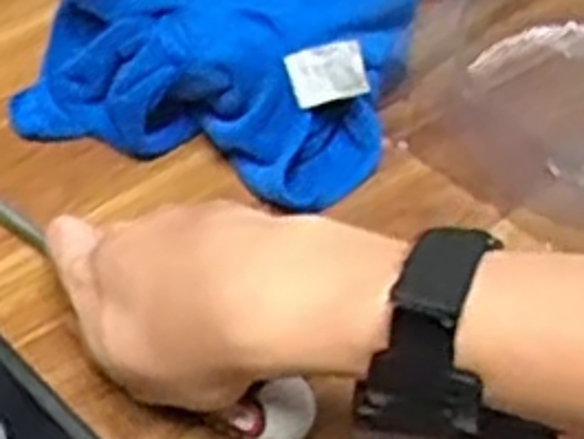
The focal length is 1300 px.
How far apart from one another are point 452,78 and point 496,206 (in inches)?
2.50

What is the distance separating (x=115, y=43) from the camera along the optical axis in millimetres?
600

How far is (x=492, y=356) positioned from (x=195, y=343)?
0.101m

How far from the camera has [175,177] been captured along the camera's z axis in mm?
600

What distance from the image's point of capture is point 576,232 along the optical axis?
0.592 m

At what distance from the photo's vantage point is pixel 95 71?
0.610 metres

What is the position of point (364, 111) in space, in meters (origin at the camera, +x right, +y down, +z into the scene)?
(0.034, -0.051, 0.605)

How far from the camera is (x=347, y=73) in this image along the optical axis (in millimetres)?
581

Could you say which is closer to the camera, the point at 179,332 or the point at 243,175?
the point at 179,332

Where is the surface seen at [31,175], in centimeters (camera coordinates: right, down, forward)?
(-12.2, -2.1, 60.3)

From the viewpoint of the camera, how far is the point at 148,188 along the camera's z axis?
22.97 inches

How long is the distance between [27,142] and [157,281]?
0.186 m

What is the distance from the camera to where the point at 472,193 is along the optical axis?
0.608 metres

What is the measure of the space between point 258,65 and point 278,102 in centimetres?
2.0

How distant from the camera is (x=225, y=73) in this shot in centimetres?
57.7

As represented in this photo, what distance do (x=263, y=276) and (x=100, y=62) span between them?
21.9 centimetres

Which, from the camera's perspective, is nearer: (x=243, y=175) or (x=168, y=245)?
(x=168, y=245)

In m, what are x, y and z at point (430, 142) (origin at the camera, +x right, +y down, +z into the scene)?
(0.066, -0.037, 0.622)

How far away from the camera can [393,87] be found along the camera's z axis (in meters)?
0.633

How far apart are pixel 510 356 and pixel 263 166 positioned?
22.7 cm
